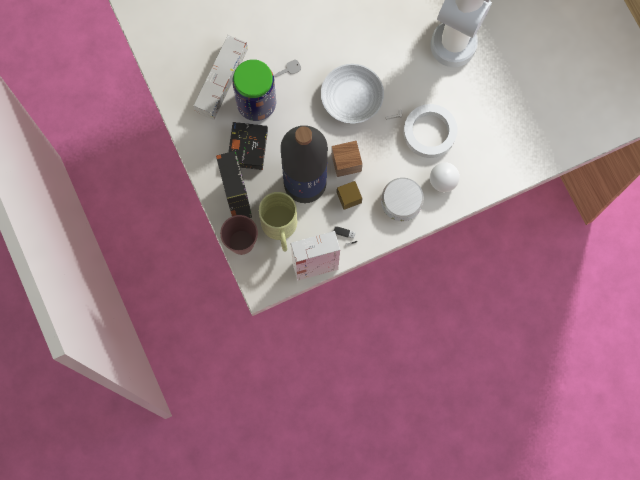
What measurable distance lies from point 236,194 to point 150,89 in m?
0.386

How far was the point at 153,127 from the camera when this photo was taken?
3286mm

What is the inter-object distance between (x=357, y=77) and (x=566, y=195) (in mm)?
1134

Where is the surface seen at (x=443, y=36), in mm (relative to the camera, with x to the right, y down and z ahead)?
(254, -419, 2293)

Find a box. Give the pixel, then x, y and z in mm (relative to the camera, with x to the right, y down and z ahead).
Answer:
(220,77), at (-206, -336, 2298)

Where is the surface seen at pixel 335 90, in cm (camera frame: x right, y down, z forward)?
(3.2, -31.3, 232.9)

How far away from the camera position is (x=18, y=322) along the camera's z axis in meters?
3.153

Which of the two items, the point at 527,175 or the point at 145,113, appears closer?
the point at 527,175

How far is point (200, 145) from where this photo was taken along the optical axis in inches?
90.77

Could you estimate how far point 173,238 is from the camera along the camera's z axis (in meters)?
3.210

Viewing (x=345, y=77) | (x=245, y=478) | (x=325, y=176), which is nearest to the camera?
(x=325, y=176)

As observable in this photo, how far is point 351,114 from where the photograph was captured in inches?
91.22

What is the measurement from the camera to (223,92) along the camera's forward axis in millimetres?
2297

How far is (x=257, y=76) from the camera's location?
218.5 cm

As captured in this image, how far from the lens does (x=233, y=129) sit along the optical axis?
2284 millimetres

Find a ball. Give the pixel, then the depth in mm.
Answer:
(444,177), 2231 mm

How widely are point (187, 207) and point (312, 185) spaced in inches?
44.66

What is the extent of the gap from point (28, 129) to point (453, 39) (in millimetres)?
1097

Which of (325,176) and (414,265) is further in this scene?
(414,265)
